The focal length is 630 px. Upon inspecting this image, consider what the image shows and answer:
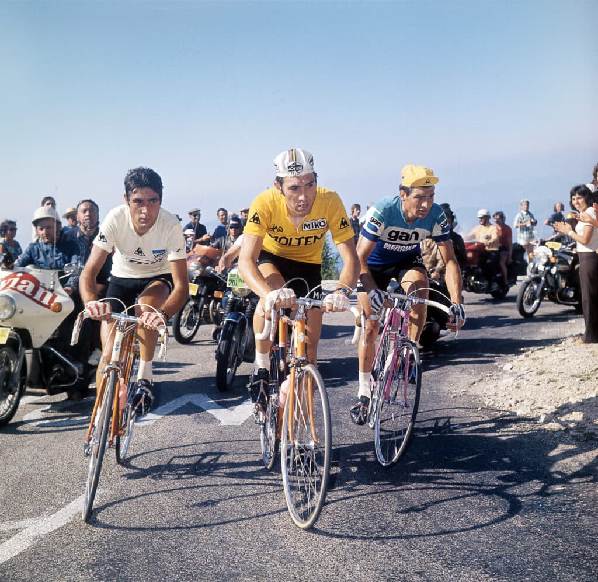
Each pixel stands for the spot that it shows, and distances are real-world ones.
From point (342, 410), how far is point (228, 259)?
3.25 meters

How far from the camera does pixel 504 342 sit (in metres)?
9.94

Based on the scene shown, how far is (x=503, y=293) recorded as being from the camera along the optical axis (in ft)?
52.2

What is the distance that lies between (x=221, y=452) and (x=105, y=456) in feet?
3.16

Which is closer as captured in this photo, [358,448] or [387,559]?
[387,559]

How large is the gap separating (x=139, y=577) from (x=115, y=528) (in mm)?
646

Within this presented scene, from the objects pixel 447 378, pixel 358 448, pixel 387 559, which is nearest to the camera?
pixel 387 559

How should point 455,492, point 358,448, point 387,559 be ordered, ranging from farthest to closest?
point 358,448
point 455,492
point 387,559

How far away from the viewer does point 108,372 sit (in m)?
4.27

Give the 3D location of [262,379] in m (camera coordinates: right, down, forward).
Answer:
(-0.27, 0.66, 4.68)

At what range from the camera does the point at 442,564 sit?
3.31 metres

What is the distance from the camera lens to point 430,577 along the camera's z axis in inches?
126

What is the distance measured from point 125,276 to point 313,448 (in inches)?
101

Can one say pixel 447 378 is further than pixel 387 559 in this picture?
Yes

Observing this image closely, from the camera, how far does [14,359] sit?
236 inches

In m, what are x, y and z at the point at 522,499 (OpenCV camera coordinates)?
(1.46, 1.36, 4.09)

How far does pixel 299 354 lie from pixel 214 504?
1175 millimetres

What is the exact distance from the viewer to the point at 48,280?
21.2ft

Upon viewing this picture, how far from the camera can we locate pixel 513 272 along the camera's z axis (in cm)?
1603

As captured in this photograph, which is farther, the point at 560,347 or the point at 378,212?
the point at 560,347

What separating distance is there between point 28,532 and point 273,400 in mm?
1781

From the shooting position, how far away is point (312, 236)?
16.4 feet

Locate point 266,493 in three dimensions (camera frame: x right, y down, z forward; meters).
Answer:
(-0.22, 1.40, 4.32)
